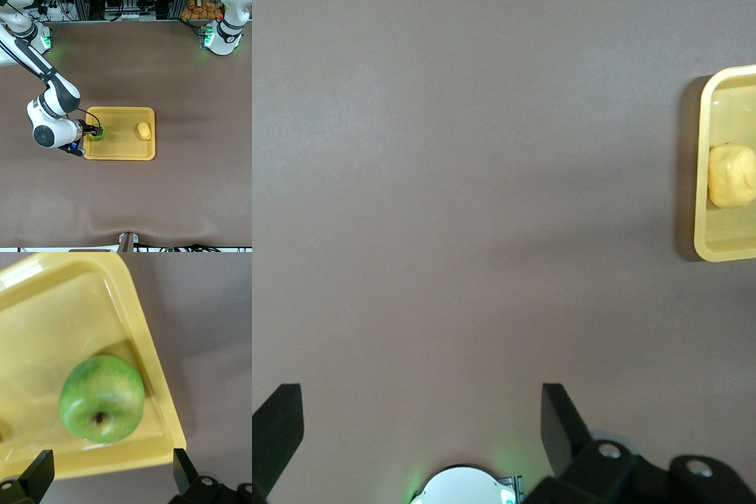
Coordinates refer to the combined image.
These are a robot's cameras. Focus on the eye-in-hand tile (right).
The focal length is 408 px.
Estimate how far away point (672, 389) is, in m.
0.642
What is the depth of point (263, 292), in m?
0.616
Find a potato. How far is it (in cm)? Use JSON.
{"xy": [733, 176], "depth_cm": 53.3}
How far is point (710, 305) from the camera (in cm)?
61.2
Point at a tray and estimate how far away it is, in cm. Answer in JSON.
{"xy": [704, 156], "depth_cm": 54.6}
